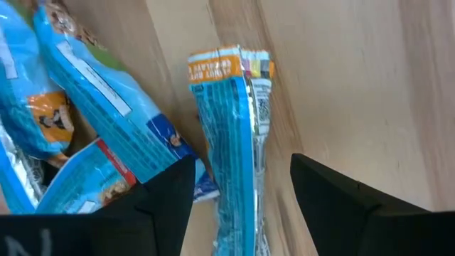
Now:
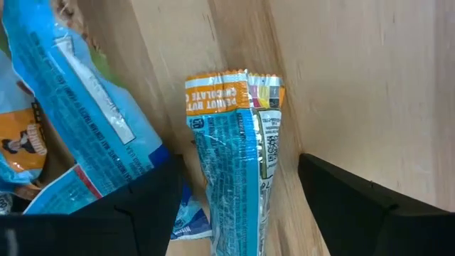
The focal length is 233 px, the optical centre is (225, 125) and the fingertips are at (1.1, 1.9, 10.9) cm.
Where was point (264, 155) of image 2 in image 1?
[255, 114]
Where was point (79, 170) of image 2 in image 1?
[99, 142]
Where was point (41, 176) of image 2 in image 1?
[69, 147]
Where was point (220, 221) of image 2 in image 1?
[220, 178]
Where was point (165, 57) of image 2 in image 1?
[172, 43]
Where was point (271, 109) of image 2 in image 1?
[261, 78]
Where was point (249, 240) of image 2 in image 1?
[245, 192]
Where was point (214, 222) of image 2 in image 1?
[216, 179]
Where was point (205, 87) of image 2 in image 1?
[204, 61]
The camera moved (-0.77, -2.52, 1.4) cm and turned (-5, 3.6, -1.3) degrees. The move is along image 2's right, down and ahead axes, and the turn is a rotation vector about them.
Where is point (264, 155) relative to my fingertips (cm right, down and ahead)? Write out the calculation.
Same point in image 1: (255, 114)
Lens distortion: small
With the camera's turn undone = (255, 114) rotated by (5, -3.6, 1.3) degrees = (241, 94)
Shift in y = 94 - 155 = -61 px
Pixels from centre = 94 - 125 = -31 px
Depth = (focal length * move down - pixels from centre * move ahead) / shift = (233 * (-2.52) - (-31) * 1.4) / (-61) = (-587.16 - (-43.4)) / (-61) = -543.76 / (-61) = 8.9 cm
Right of the camera = (x - centre x) * depth / focal length = (264 - 225) * 8.9 / 233 = 1.5 cm
Down from the camera = (y - centre y) * depth / focal length = (155 - 125) * 8.9 / 233 = 1.1 cm
From the fingertips = (right, down, depth) - fingertips = (1.5, 1.1, 8.9) - (1.1, 1.9, 10.9) = (0.4, -0.8, -2.0) cm
Between the fingers? maybe
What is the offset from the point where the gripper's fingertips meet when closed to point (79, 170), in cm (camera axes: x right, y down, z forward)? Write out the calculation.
Same point in image 1: (99, 142)
Lens distortion: small
With the camera's turn undone = (99, 142) rotated by (5, -3.6, 1.3) degrees = (80, 119)
Shift in y = 119 - 170 = -51 px
Pixels from centre = 119 - 125 = -6 px
Depth = (focal length * move down - pixels from centre * move ahead) / shift = (233 * (-2.52) - (-6) * 1.4) / (-51) = (-587.16 - (-8.4)) / (-51) = -578.76 / (-51) = 11.3 cm
Right of the camera ≈ -7.2 cm
Down from the camera ≈ 2.2 cm
From the fingertips = (right, down, depth) - fingertips = (-7.2, 2.2, 11.3) - (1.1, 1.9, 10.9) = (-8.3, 0.3, 0.4) cm
Between the fingers? no
